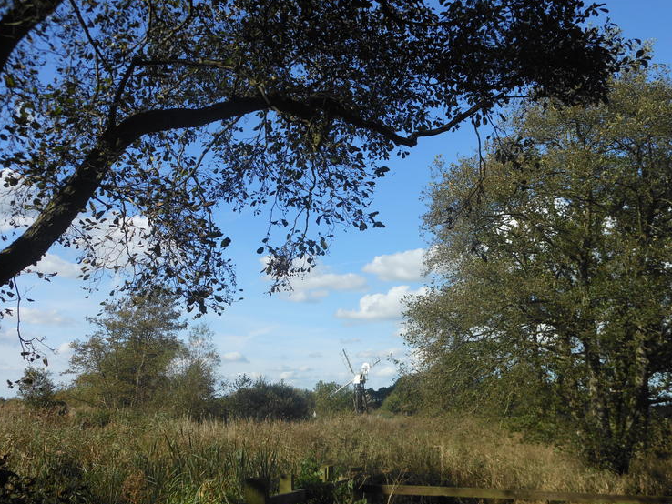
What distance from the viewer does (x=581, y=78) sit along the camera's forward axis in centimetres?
703

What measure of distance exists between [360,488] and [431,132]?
193 inches

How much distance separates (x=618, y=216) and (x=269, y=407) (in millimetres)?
18972

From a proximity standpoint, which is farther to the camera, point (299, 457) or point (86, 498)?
point (299, 457)

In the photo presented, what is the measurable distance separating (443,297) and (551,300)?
327cm

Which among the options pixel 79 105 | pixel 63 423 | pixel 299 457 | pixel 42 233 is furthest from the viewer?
pixel 63 423

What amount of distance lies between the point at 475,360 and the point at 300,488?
9.55m

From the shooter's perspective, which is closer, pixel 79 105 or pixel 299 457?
pixel 79 105

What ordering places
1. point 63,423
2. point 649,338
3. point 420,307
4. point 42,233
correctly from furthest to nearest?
point 420,307, point 649,338, point 63,423, point 42,233

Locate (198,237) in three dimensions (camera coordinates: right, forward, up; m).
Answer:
(-1.64, 6.81, 0.17)

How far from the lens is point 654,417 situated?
14874 mm

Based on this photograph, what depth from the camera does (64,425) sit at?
11446mm

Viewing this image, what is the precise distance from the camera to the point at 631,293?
1330cm

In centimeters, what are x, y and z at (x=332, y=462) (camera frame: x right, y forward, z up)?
(-6, 1100, -405)

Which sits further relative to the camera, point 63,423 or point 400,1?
point 63,423

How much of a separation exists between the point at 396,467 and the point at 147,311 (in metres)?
18.2

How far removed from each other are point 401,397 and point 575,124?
9.77 metres

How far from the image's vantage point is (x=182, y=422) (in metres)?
10.8

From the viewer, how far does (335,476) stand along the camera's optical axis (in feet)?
26.2

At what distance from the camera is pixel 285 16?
260 inches

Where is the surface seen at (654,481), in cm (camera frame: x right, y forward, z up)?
(768, 1379, -555)

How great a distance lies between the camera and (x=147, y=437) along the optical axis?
937cm

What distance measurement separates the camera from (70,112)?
19.5 feet
